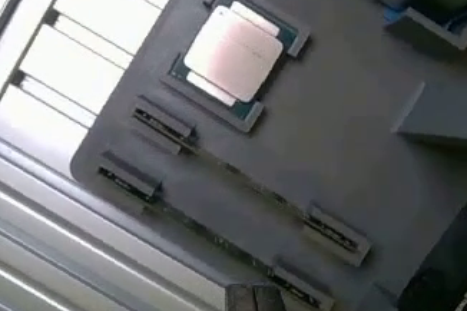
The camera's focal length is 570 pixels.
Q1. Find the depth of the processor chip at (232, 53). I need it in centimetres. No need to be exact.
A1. 30 cm.

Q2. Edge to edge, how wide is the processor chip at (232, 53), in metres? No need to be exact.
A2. 0.04 m.

